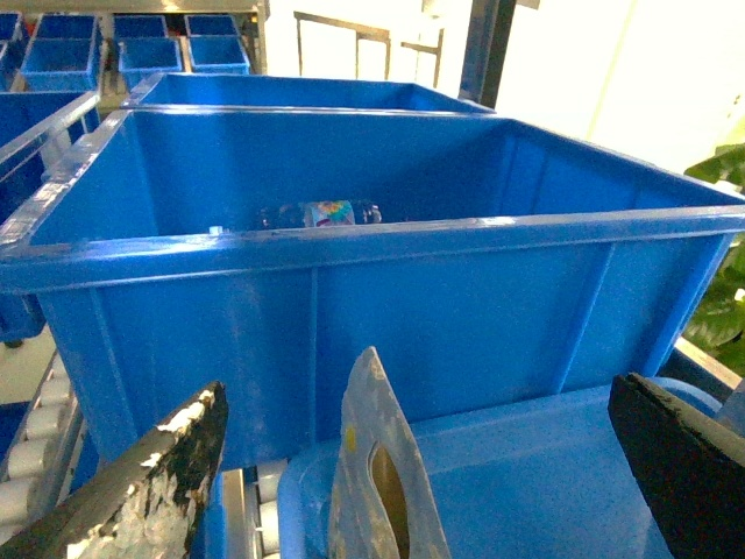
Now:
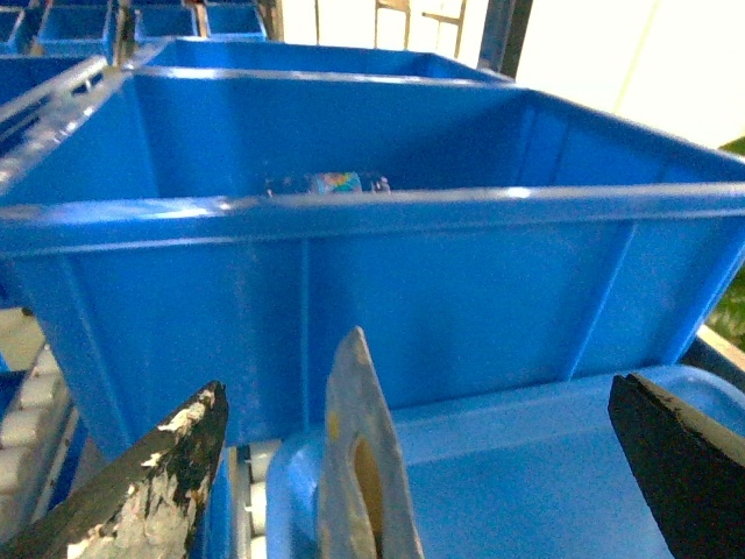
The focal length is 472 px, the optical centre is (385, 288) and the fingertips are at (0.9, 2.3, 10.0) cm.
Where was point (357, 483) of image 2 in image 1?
[376, 490]
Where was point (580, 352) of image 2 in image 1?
[567, 367]
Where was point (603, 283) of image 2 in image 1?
[586, 302]
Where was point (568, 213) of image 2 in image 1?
[552, 239]
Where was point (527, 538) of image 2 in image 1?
[525, 543]
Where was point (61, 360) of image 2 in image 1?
[80, 387]
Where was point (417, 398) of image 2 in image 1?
[414, 416]
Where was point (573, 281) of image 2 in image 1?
[558, 301]
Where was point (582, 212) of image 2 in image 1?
[564, 237]
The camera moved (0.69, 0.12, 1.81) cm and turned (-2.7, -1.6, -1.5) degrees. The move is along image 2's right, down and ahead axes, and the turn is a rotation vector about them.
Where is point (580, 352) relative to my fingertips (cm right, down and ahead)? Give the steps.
In image 1: (567, 367)
Lens distortion: small
Without the rotation = (567, 367) rotated by (2.7, 1.6, 1.5) degrees = (579, 350)
Parallax in y = 350 - 352 = -2 px, too small to triangulate
Depth ≈ 32.7 cm
Right of the camera = (x - centre x) * depth / focal length = (580 - 385) * 32.7 / 472 = 13.5 cm
Down from the camera = (y - centre y) * depth / focal length = (352 - 288) * 32.7 / 472 = 4.4 cm
Offset = (right, down, depth) - fingertips = (13.5, 4.4, 32.7) - (0.9, 2.3, 10.0) = (12.6, 2.1, 22.7) cm
Between the fingers? no
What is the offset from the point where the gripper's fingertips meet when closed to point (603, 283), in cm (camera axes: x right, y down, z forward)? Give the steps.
In image 1: (586, 302)
Lens distortion: small
Without the rotation = (586, 302) rotated by (2.7, 1.6, 1.5) degrees = (601, 285)
Parallax in x = 601 - 603 = -2 px, too small to triangulate
Depth ≈ 29.8 cm
Right of the camera = (x - centre x) * depth / focal length = (603 - 385) * 29.8 / 472 = 13.8 cm
Down from the camera = (y - centre y) * depth / focal length = (283 - 288) * 29.8 / 472 = -0.3 cm
Offset = (right, down, depth) - fingertips = (13.8, -0.3, 29.8) - (0.9, 2.3, 10.0) = (12.9, -2.6, 19.8) cm
Between the fingers? no
